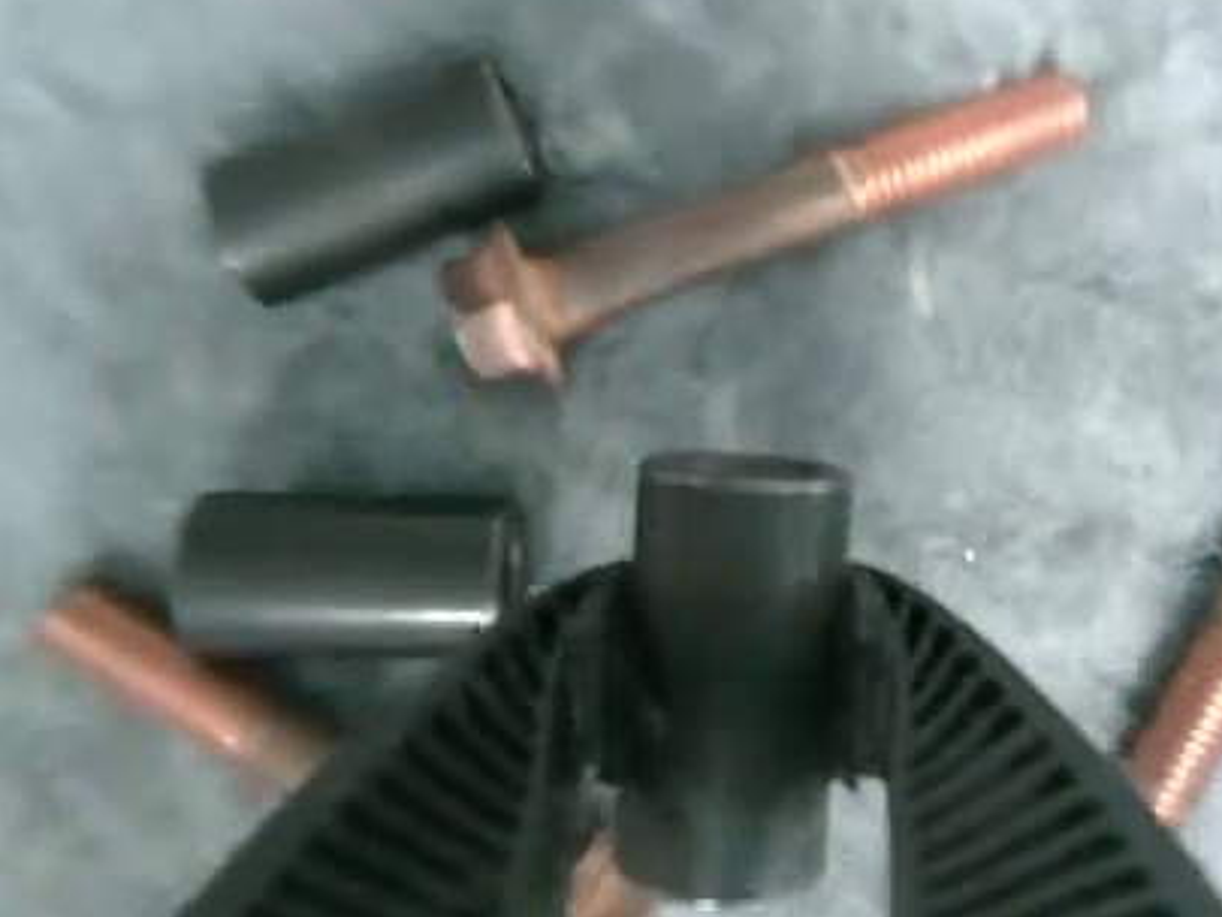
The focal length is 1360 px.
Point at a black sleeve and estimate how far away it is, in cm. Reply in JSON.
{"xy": [734, 529], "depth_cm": 11.4}
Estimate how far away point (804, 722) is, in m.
0.118
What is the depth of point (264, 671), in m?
0.148
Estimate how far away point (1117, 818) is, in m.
0.092
